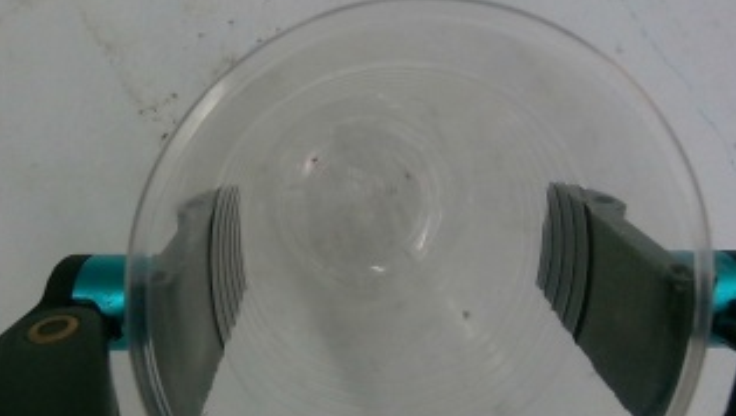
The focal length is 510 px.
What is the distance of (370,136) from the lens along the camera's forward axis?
0.544 feet

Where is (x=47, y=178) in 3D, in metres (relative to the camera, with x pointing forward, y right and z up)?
(0.159, -0.105, 0.010)

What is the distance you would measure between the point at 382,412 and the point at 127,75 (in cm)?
13.7

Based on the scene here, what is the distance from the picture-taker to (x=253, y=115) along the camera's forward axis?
0.163 metres

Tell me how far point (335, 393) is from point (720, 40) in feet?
0.567

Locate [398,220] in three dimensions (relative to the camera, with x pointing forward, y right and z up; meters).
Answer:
(0.165, 0.010, -0.004)

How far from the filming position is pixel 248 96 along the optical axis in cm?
16.4

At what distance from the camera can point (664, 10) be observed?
0.572ft

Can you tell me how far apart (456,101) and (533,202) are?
41mm

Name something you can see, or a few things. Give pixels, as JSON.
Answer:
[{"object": "clear plastic cup", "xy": [405, 150]}]

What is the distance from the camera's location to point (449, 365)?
0.537ft

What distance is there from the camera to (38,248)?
158 mm

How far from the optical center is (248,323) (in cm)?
16.1

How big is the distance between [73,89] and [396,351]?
0.136 m

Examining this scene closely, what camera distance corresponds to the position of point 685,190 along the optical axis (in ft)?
0.560
